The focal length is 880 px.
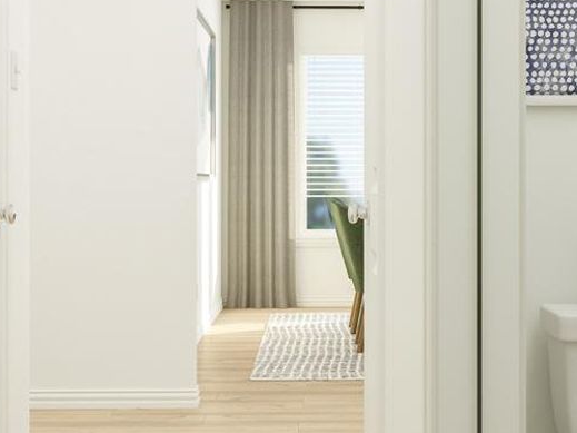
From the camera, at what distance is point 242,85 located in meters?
6.69

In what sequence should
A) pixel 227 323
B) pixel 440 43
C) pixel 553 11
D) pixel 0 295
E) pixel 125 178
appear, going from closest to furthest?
pixel 440 43 < pixel 553 11 < pixel 0 295 < pixel 125 178 < pixel 227 323

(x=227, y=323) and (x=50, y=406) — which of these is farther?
(x=227, y=323)

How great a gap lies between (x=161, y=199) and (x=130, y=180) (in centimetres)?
15

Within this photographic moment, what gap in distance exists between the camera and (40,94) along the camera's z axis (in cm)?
362

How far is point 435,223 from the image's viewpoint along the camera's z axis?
0.63 meters

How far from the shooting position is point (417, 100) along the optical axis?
0.94m

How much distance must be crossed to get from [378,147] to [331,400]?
2121mm

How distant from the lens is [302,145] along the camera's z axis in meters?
6.84

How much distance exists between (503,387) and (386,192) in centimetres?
93

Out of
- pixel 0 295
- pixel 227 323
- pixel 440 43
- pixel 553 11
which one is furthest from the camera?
pixel 227 323

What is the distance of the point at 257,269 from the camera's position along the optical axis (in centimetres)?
673

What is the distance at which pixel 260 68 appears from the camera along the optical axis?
6.67 meters

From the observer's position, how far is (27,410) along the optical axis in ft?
7.90

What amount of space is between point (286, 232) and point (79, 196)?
321 cm

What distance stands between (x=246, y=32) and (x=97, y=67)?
3.19 meters

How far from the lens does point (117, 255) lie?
3.65 metres

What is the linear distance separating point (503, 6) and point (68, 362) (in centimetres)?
330

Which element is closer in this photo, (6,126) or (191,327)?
(6,126)

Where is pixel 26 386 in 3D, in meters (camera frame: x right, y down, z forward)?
(-0.69, 0.45, 2.40)

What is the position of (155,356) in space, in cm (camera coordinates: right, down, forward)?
(-54, 57, 364)

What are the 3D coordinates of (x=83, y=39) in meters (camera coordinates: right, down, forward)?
(-0.82, -0.72, 3.60)

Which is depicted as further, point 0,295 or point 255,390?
point 255,390
